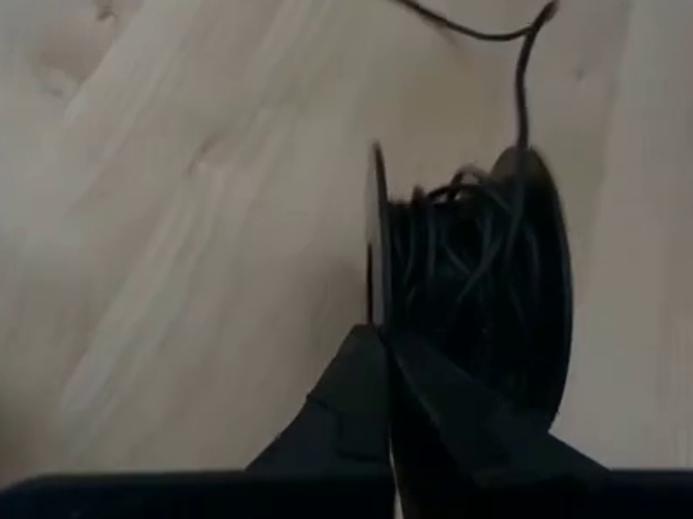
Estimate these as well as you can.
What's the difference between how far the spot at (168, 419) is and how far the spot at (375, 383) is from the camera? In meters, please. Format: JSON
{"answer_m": 0.064}
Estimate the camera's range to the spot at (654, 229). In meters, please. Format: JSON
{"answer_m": 0.194}
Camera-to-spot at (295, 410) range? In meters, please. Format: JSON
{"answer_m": 0.151}
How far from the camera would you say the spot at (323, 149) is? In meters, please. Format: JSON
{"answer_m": 0.183}
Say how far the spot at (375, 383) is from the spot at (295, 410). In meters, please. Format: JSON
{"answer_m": 0.076}
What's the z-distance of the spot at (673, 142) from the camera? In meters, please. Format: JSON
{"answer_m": 0.211}
